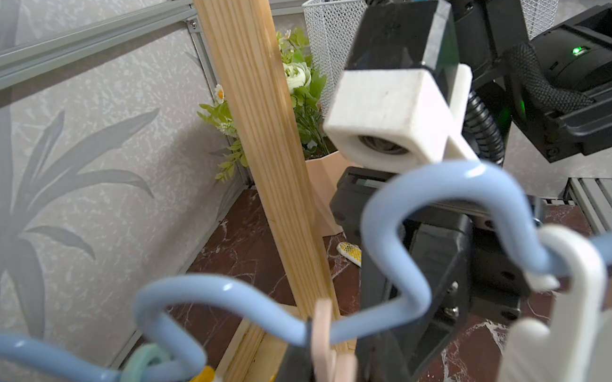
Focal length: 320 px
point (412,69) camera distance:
8.3 centimeters
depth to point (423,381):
40.2 centimeters
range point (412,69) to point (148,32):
55.8 centimeters
